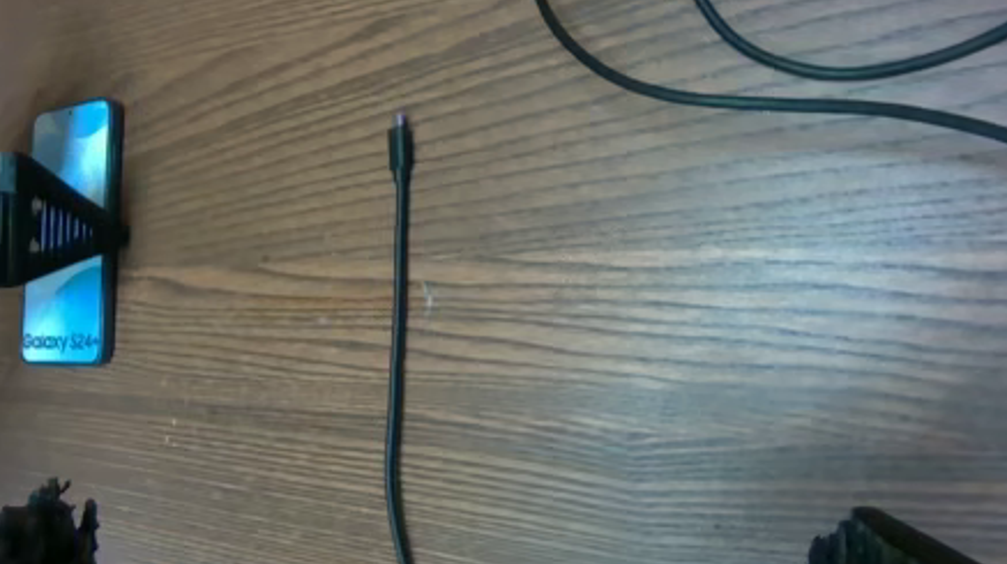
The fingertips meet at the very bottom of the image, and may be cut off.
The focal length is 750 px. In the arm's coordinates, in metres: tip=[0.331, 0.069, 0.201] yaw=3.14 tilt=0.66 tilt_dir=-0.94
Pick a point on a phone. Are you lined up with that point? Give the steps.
Phone: at (77, 132)
Spot straight below the gripper: (706, 405)
Offset right in the image: about -0.362 m
Offset up in the image: about 0.147 m
Image right, in the arm's axes = (cos(yaw), sin(yaw)) = (cos(3.14), sin(3.14)) = (-1.000, 0.002)
Image up, in the arm's axes = (-sin(yaw), cos(yaw)) = (-0.002, -1.000)
Move = offset right * image right + offset up * image up = -0.362 * (-1.000, 0.002) + 0.147 * (-0.002, -1.000) = (0.362, -0.148) m
Goal = tip + move = (0.331, 0.069) + (0.362, -0.148) = (0.693, -0.079) m
Distance to move = sqrt(0.362^2 + (-0.148)^2) = 0.391 m
Lined up (within 0.02 m)? 0.391 >= 0.02, so no
